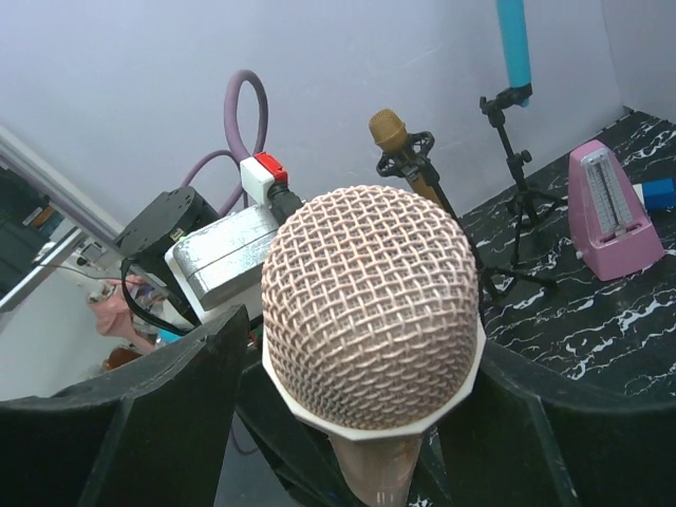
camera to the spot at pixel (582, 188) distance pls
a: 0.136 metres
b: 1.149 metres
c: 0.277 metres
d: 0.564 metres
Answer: d
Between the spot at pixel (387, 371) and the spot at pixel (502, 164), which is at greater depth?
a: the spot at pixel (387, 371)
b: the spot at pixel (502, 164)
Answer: b
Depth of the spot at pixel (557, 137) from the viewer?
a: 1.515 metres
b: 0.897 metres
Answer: b
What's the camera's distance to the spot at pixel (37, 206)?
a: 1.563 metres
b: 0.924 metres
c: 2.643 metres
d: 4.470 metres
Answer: b
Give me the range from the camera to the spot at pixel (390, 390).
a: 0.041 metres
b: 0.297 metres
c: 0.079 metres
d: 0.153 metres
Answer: c
